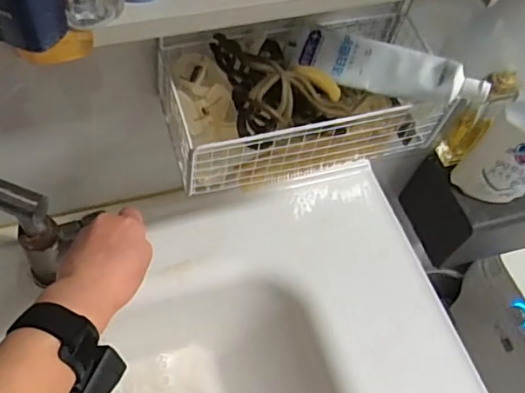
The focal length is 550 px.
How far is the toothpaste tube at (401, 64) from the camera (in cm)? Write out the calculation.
Edge pixels: (291, 42), (488, 92)
Physical size ≈ 16.4 cm
Size in pixels = √((488 - 291)² + (92 - 42)²) = 203 px
Depth = focal length × physical size / size in pixels = 550 × 16.4 / 203 = 44.4 cm
